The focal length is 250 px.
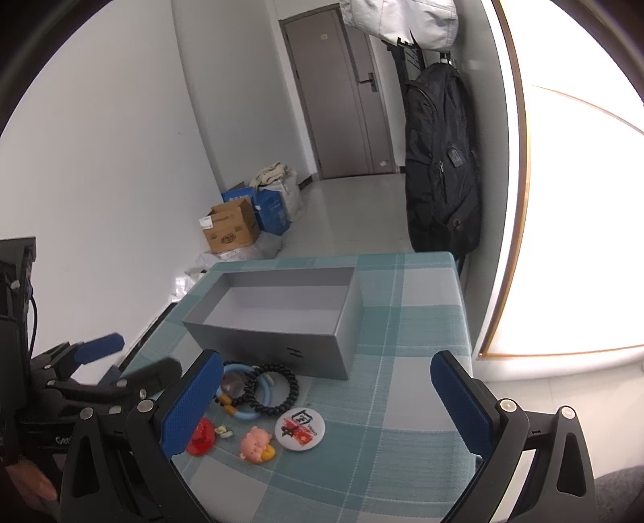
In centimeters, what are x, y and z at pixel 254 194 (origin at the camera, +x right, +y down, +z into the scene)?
(-42.1, -48.0, 130.7)

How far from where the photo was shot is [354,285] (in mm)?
241

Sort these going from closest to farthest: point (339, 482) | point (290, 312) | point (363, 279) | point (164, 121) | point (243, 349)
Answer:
point (339, 482)
point (243, 349)
point (290, 312)
point (363, 279)
point (164, 121)

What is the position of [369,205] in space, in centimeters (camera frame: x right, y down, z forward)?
(29.3, -52.4, 169.4)

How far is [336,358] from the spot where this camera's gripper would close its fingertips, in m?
0.07

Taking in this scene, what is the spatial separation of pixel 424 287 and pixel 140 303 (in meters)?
1.16

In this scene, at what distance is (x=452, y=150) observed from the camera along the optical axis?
0.37 meters

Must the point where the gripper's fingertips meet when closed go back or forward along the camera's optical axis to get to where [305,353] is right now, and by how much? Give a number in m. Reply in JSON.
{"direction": "forward", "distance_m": 0.074}

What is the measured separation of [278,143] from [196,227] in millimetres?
1198

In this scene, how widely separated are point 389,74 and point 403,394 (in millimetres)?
2540

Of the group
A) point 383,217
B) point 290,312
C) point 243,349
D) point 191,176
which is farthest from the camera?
point 383,217

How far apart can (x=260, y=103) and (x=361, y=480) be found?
2.24 metres

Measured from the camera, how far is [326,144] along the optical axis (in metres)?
2.32

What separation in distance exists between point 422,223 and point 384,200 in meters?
1.32

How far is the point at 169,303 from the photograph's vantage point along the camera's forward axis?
3.471ft

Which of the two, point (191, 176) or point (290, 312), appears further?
point (191, 176)

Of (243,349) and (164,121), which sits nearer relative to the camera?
(243,349)

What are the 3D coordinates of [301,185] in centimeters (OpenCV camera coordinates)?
(-27.5, -94.8, 237.4)

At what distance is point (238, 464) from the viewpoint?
15.8 centimetres

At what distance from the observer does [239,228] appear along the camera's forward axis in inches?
46.59

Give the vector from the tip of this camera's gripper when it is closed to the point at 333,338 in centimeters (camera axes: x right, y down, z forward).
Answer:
(0.2, 0.7, 5.4)

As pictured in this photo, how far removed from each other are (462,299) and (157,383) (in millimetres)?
304

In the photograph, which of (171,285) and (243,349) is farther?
(171,285)

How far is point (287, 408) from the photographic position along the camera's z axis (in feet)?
0.64

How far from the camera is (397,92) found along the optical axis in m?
1.77

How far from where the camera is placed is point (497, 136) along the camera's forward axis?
25.9 cm

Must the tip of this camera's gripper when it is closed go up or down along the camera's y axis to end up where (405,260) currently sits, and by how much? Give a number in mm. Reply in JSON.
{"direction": "up", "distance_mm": 64}
